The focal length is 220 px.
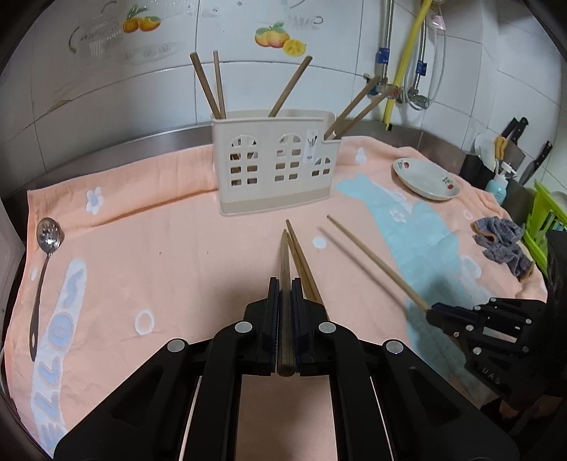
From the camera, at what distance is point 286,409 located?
0.133 metres

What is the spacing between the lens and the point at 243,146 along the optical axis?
0.845ft

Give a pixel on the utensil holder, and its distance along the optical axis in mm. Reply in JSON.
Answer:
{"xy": [275, 160], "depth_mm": 285}

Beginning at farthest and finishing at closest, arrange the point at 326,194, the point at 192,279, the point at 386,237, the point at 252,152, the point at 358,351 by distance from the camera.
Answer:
the point at 326,194 → the point at 386,237 → the point at 252,152 → the point at 192,279 → the point at 358,351

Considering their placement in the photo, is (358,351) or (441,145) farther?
(441,145)

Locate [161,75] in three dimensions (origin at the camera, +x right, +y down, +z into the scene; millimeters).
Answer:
(-197, -244, 240)

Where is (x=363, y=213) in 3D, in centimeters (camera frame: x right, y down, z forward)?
(13.0, -2.7, 35.2)

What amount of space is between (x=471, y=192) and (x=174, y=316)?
2.114ft

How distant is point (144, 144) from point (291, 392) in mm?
378

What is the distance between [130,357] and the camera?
14.3 cm

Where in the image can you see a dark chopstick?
[284,262]

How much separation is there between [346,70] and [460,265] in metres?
0.435

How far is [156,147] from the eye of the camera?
28.9 centimetres

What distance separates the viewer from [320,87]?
0.370m

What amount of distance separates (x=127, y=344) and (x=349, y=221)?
0.338m

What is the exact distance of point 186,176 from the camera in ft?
1.059

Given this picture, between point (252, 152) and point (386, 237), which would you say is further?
point (386, 237)

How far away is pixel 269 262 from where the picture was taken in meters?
0.256

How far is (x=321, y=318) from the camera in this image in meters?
0.088
